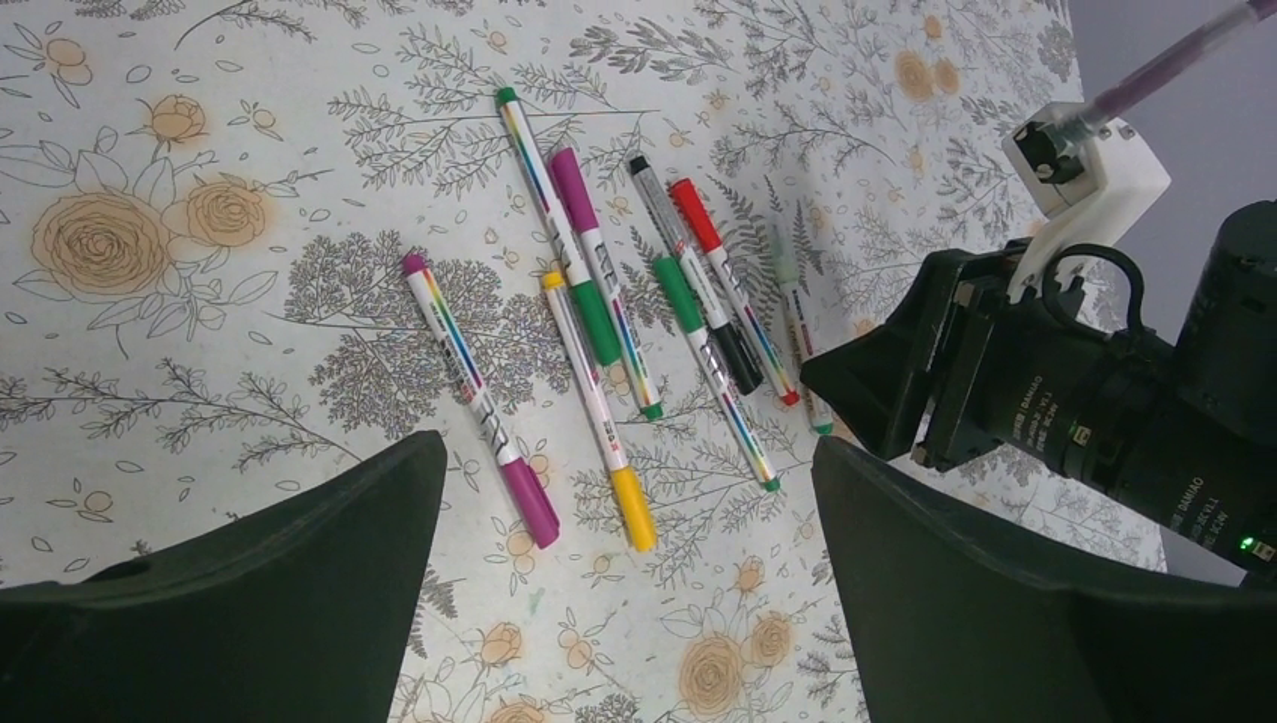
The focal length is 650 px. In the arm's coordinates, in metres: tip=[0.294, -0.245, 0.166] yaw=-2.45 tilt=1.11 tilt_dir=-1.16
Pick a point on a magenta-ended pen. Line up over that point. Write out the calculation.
Magenta-ended pen: pixel (520, 478)
Where the gripper would land: (459, 459)
Offset right in the image ≈ 0.025 m
Offset up in the image ≈ -0.009 m
Image right, in the arm's axes = (cos(yaw), sin(yaw)) = (cos(-2.45), sin(-2.45)) = (-0.770, -0.638)
Image up, in the arm's axes = (-sin(yaw), cos(yaw)) = (0.638, -0.770)
Move = offset right × image right + offset up × image up = 0.025 × (-0.770, -0.638) + (-0.009) × (0.638, -0.770) = (-0.025, -0.009) m
Target = tip + move = (0.294, -0.245) + (-0.025, -0.009) = (0.269, -0.254) m
Length of the move = √((-0.025)² + (-0.009)²) = 0.027 m
Lined up before moving (within 0.02 m)? 0.027 ≥ 0.02, so no
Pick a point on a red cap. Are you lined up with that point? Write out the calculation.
Red cap: pixel (684, 195)
Where the gripper would land: (459, 459)
Offset right in the image ≈ 0.112 m
Offset up in the image ≈ 0.143 m
Image right, in the arm's axes = (cos(yaw), sin(yaw)) = (cos(-2.45), sin(-2.45)) = (-0.770, -0.638)
Image up, in the arm's axes = (-sin(yaw), cos(yaw)) = (0.638, -0.770)
Move = offset right × image right + offset up × image up = 0.112 × (-0.770, -0.638) + 0.143 × (0.638, -0.770) = (0.005, -0.182) m
Target = tip + move = (0.294, -0.245) + (0.005, -0.182) = (0.299, -0.427) m
Length of the move = √(0.005² + (-0.182)²) = 0.182 m
Lined up (within 0.02 m)? 0.182 ≥ 0.02, so no
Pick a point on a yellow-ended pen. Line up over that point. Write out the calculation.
Yellow-ended pen: pixel (627, 485)
Where the gripper would land: (459, 459)
Offset right in the image ≈ 0.079 m
Offset up in the image ≈ -0.012 m
Image right, in the arm's axes = (cos(yaw), sin(yaw)) = (cos(-2.45), sin(-2.45)) = (-0.770, -0.638)
Image up, in the arm's axes = (-sin(yaw), cos(yaw)) = (0.638, -0.770)
Move = offset right × image right + offset up × image up = 0.079 × (-0.770, -0.638) + (-0.012) × (0.638, -0.770) = (-0.068, -0.041) m
Target = tip + move = (0.294, -0.245) + (-0.068, -0.041) = (0.226, -0.286) m
Length of the move = √((-0.068)² + (-0.041)²) = 0.079 m
Lined up before moving (within 0.02 m)? 0.079 ≥ 0.02, so no
